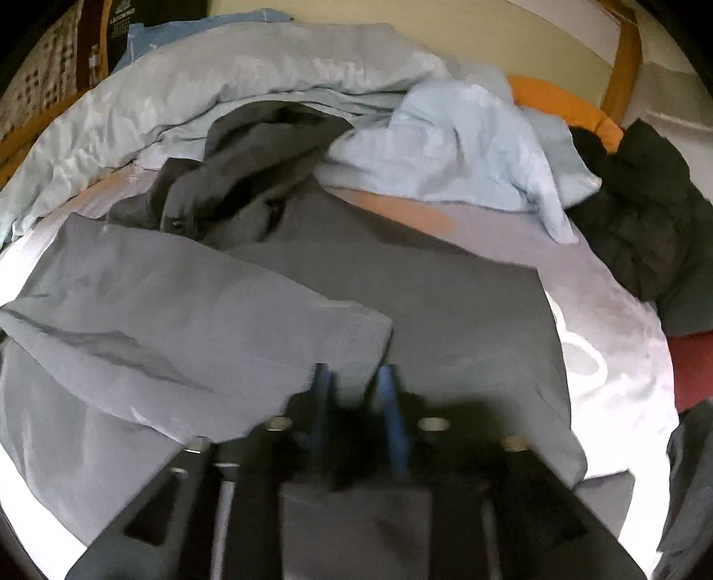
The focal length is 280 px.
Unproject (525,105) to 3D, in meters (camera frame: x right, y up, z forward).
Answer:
(0.462, 0.532, 0.496)

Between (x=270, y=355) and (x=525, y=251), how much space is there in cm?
33.6

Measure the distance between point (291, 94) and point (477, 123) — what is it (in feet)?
1.108

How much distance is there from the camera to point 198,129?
1.239 ft

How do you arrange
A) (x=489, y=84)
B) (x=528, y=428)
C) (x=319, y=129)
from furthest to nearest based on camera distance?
(x=489, y=84)
(x=319, y=129)
(x=528, y=428)

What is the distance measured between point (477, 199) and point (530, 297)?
21.9 centimetres

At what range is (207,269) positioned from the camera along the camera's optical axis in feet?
0.598

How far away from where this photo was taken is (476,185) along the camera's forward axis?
373mm

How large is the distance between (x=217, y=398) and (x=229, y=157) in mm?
240

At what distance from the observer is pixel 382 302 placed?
0.193 meters

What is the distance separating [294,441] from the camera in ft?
0.231

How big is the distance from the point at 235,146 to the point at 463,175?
0.346m

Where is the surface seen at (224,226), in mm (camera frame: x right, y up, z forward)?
(-132, 74, 245)

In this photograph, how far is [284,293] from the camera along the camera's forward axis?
17.3 cm

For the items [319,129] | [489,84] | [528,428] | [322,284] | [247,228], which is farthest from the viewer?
[489,84]

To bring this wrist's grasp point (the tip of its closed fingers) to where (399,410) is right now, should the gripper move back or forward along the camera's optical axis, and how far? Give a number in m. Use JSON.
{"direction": "back", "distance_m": 0.045}

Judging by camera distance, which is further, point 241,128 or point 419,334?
point 241,128

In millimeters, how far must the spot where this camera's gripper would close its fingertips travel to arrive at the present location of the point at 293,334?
48

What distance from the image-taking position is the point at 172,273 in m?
0.175

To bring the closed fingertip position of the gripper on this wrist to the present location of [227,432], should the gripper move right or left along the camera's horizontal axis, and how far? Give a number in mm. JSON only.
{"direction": "left", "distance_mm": 68}

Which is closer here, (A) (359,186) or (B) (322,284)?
(B) (322,284)

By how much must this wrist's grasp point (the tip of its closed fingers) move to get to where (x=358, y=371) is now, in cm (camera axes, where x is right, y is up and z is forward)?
(0.0, -0.1, 1.3)

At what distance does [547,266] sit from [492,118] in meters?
0.259

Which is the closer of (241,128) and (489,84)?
(241,128)

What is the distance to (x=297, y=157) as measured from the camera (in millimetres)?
282

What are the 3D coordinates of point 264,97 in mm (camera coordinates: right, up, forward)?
(-171, 378, 384)

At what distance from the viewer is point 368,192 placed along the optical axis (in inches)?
13.46
